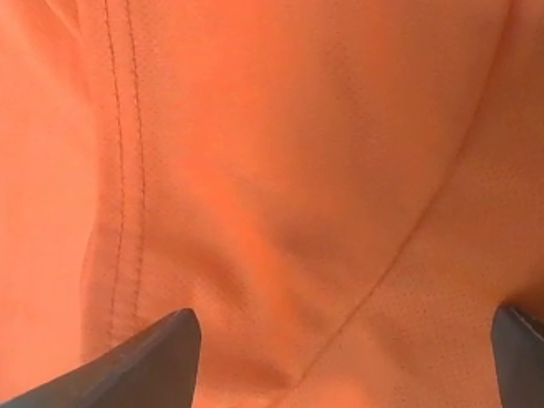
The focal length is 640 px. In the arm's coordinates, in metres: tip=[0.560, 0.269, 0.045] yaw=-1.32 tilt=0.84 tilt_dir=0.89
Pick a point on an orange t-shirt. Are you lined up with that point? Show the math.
Orange t-shirt: pixel (330, 100)
Spot straight below the gripper: (378, 302)
Error right in the picture ≈ -0.009 m
Error up in the picture ≈ 0.049 m
Picture right, in the arm's axes = (cos(yaw), sin(yaw)) = (cos(-1.32), sin(-1.32)) = (0.248, -0.969)
Picture up, in the arm's axes = (-sin(yaw), cos(yaw)) = (0.969, 0.248)
Move = error right * picture right + error up * picture up = -0.009 * (0.248, -0.969) + 0.049 * (0.969, 0.248) = (0.045, 0.021) m
Target = tip + move = (0.560, 0.269) + (0.045, 0.021) = (0.605, 0.290) m
Distance to move = sqrt(0.045^2 + 0.021^2) = 0.050 m
Lined up (within 0.02 m)? 0.050 >= 0.02, so no
